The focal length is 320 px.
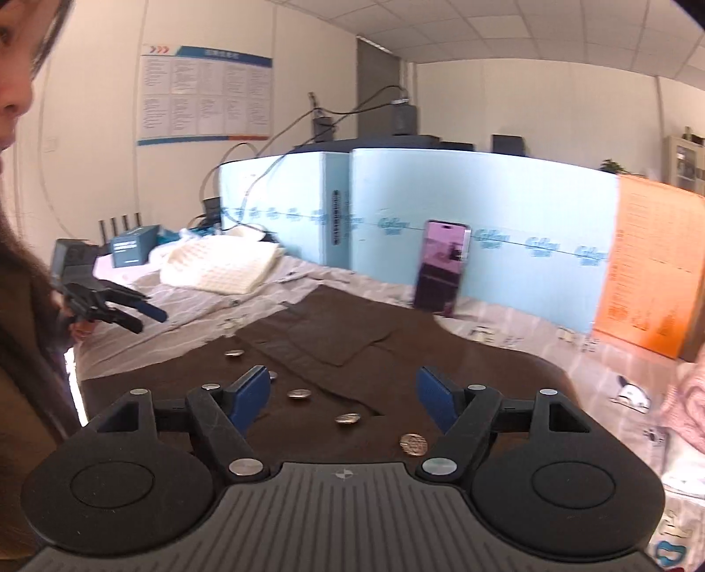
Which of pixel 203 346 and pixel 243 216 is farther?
pixel 243 216

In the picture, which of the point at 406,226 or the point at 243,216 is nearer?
the point at 406,226

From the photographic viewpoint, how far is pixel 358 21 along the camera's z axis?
2491mm

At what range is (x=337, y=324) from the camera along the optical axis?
0.493 meters

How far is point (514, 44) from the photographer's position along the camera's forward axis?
96.60 inches

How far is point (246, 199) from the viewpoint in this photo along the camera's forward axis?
855 millimetres

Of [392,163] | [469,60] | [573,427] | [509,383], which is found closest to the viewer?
[573,427]

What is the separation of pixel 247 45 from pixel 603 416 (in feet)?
9.751

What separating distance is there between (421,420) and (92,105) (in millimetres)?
2359

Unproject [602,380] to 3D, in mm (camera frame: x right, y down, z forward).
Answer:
(332, 111, 311)

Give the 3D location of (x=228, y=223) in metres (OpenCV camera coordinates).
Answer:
(-0.345, -0.214, 0.959)

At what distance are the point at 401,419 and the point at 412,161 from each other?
40.3 cm

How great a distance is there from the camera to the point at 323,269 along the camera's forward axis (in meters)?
0.665

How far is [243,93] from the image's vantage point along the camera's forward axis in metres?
2.175

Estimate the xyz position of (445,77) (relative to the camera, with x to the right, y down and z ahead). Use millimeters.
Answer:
(1332, -2754, 3393)

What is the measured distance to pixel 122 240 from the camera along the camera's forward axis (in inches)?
33.76

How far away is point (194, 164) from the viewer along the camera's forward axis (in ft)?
6.824

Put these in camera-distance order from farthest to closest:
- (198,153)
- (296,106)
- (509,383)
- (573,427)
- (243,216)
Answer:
(296,106), (198,153), (243,216), (509,383), (573,427)

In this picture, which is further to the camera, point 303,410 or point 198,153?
point 198,153

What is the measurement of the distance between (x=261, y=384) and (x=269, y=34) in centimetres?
306.5

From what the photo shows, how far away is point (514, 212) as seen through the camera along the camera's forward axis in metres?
0.449

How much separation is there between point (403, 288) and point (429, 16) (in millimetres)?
3211

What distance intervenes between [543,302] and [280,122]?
105.10 inches
